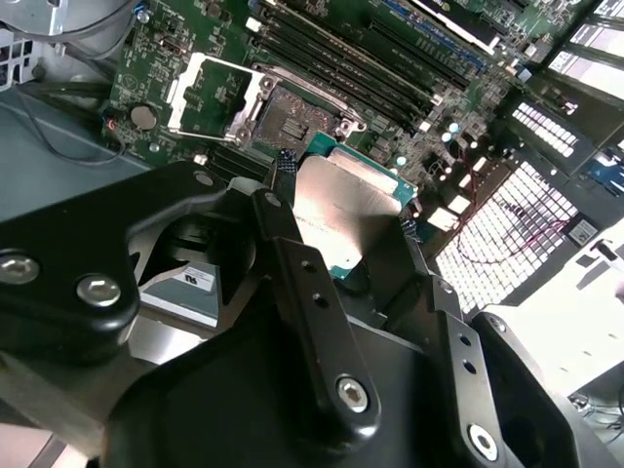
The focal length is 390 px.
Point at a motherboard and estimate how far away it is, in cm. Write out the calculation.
Position in the image: (228, 83)
Endpoints: (112, 92), (508, 92)
Apparent span = 508 - 112 = 396 px
Actual span ≈ 31.6 cm
Distance = focal length × actual span / apparent span = 390 × 31.6 / 396 = 31.1 cm
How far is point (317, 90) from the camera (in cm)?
30.4
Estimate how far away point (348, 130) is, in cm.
31.8
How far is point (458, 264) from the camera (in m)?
0.318
